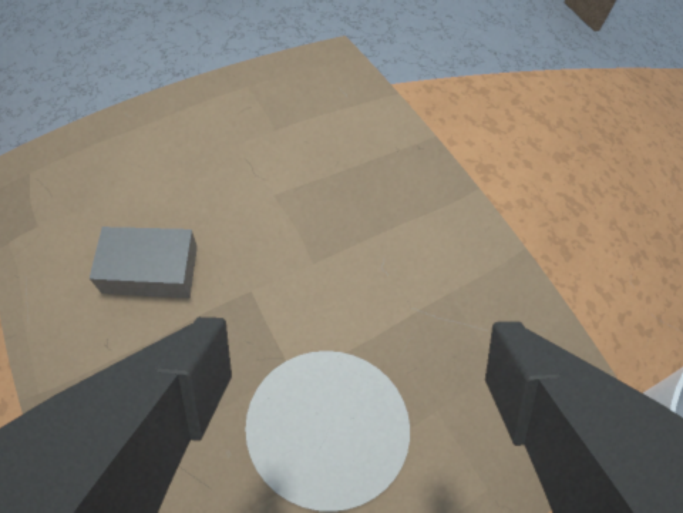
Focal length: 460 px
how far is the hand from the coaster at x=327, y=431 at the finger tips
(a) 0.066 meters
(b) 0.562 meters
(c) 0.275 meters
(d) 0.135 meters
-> (d)
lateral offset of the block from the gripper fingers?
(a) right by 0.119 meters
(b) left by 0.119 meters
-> (b)
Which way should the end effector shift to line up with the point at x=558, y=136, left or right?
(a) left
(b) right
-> (b)
